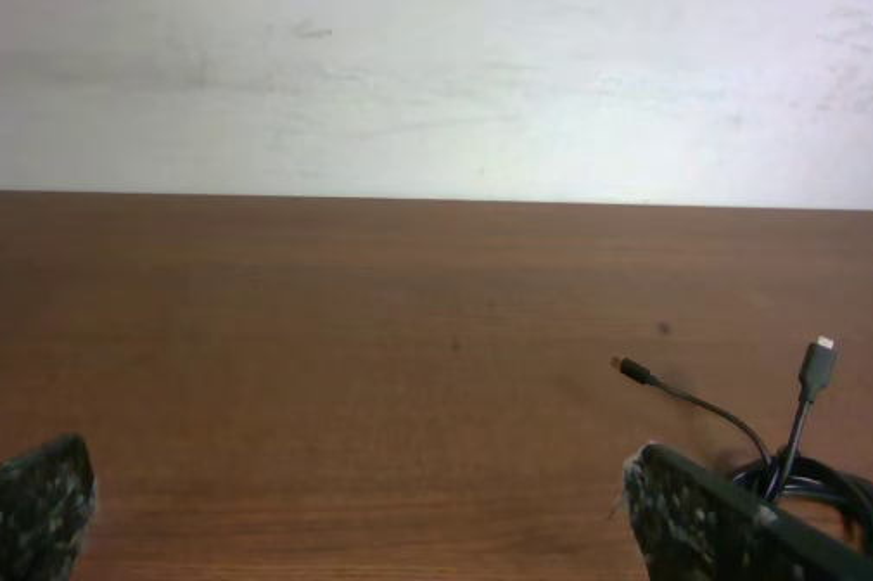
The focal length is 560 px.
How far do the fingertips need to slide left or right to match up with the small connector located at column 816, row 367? right: 9.4 inches
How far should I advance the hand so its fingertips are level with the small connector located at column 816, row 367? approximately 6.9 inches
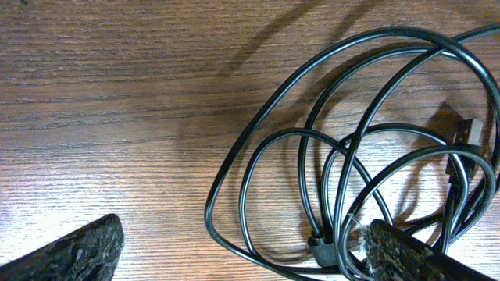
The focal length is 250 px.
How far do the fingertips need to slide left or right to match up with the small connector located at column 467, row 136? right: 4.2 inches
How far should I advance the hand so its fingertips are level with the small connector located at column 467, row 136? approximately 1.6 inches
